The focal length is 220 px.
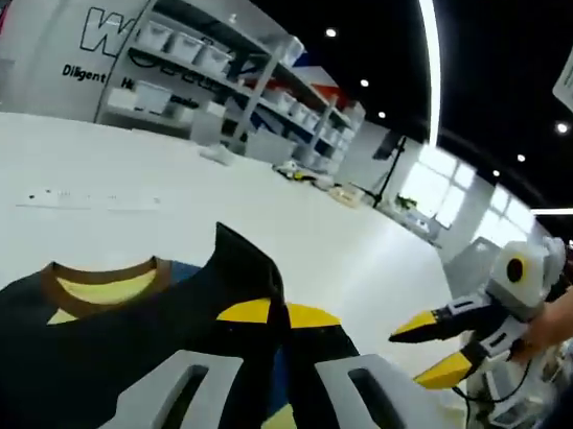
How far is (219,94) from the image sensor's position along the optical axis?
247.0cm

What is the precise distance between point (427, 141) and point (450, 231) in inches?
96.00

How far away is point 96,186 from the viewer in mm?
264

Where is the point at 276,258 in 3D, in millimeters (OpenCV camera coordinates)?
(-16, 71, 356)

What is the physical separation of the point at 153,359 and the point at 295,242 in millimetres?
360

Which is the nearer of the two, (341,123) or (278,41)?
(278,41)

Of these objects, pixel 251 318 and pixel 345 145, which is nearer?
pixel 251 318

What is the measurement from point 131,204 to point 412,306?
56.2 cm

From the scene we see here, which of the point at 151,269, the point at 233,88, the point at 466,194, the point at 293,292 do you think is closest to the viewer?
the point at 151,269

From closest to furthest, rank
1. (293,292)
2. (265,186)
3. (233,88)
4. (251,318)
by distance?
(251,318) < (293,292) < (265,186) < (233,88)

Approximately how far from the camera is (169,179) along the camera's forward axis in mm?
445

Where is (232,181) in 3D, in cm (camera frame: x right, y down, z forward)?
(-16.2, -10.0, 64.8)

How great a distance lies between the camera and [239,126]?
2.272 meters

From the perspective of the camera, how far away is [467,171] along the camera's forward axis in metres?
4.265

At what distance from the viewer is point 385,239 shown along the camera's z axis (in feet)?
2.786

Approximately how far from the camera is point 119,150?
17.42 inches

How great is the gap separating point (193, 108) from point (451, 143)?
5.910 m

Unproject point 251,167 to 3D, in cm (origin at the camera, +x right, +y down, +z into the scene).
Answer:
(-16.1, -21.6, 99.9)

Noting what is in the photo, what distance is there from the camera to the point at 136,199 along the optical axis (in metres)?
0.302

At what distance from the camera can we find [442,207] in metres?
4.637

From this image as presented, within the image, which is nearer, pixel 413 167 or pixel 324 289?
pixel 324 289

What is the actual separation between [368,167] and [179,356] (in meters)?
5.935

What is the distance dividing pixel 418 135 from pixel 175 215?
20.862 feet
